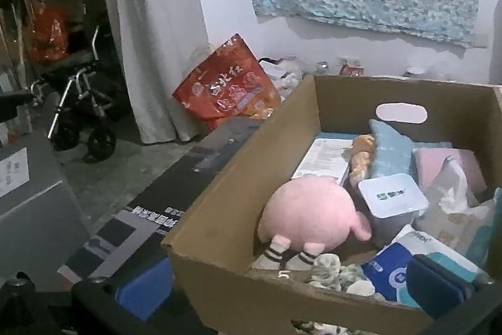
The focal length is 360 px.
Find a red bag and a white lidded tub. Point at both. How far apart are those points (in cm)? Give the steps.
Red bag: pixel (227, 85), depth ≈ 159.1 cm
White lidded tub: pixel (392, 201), depth ≈ 36.2 cm
Difference in the image plane ≈ 57.9 cm
Depth difference = 159.1 - 36.2 = 122.9 cm
Total distance = sqrt(difference in the image plane^2 + depth difference^2) = sqrt(57.9^2 + 122.9^2) = 135.9 cm
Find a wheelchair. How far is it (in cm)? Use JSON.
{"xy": [77, 95], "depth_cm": 151.1}
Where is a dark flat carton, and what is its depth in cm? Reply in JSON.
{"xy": [188, 182], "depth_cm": 63.8}
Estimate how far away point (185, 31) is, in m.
1.484
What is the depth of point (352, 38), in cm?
189.0
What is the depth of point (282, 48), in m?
2.036
